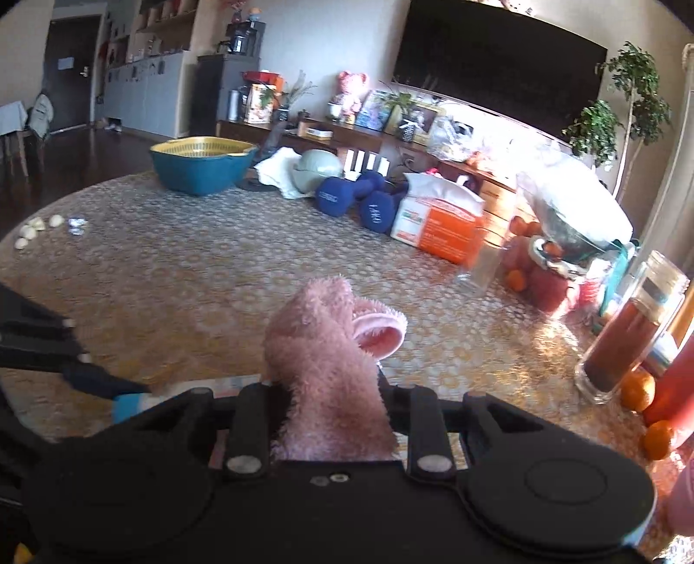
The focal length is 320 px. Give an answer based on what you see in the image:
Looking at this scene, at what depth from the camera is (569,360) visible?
0.33 m

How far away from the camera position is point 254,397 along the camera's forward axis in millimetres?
88

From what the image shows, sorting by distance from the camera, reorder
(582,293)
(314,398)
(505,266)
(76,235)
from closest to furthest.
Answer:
(314,398) → (76,235) → (582,293) → (505,266)

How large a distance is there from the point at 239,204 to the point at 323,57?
81.74 inches

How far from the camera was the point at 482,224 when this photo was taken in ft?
1.45

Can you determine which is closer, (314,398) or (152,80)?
(314,398)

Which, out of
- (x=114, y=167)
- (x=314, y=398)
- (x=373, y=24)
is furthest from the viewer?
(x=114, y=167)

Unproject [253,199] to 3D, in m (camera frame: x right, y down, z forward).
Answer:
(-0.150, -0.166, 0.519)

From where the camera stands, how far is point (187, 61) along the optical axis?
2.11 meters

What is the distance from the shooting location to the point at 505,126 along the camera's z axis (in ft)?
4.72

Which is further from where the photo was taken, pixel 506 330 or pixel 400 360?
pixel 506 330

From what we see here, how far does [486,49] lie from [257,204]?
1.71 meters

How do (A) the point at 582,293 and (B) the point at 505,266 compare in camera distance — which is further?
(B) the point at 505,266

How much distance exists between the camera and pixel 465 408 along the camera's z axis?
89 millimetres

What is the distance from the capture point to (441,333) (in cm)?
32.6

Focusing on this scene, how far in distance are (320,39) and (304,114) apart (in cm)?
64.0

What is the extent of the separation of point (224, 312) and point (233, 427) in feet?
0.76

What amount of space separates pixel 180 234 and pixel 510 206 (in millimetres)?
1501

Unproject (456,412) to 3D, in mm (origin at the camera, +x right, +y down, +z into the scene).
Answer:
(36, 36, 91)

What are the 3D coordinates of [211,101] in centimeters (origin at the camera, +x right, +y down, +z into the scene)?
(-106.3, -158.5, 212.0)

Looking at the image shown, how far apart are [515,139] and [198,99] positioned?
8.079 feet

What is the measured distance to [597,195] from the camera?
1.060 ft

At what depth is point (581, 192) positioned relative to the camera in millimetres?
323
